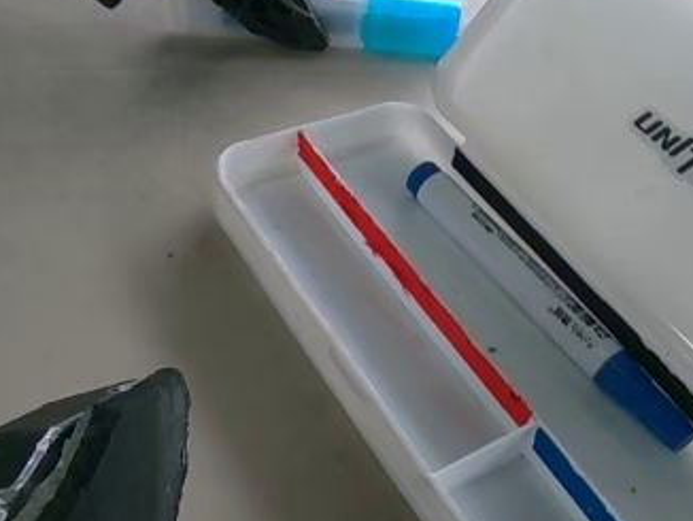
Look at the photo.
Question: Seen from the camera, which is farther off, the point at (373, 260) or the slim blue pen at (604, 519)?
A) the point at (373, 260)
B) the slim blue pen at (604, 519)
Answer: A

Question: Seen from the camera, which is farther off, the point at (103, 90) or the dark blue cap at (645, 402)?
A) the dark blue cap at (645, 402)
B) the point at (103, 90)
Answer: B

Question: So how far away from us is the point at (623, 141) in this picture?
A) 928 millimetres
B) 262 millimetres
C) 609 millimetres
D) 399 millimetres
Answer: B

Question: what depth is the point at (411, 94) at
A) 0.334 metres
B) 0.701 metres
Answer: A

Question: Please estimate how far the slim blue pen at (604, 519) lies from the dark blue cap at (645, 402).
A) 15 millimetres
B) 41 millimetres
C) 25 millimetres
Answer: B

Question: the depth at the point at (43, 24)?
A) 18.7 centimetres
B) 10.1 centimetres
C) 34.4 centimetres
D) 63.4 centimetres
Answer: C

